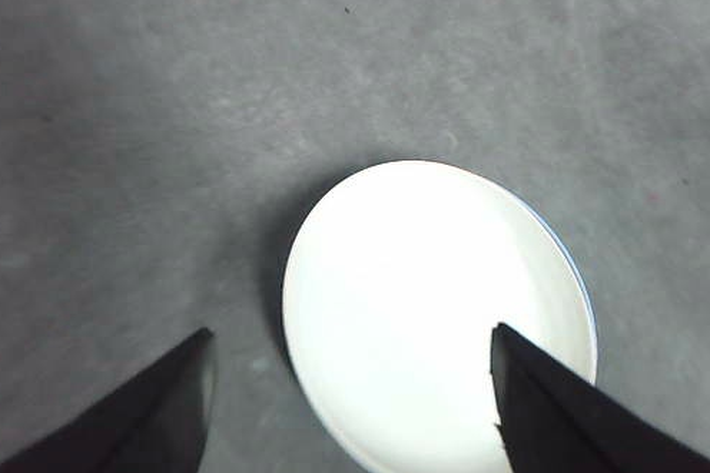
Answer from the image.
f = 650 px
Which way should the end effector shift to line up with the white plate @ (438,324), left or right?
right
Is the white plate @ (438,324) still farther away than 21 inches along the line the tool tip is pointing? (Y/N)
N
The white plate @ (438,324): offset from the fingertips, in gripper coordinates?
2.0 inches to the right / 6.1 inches down / 9.9 inches forward
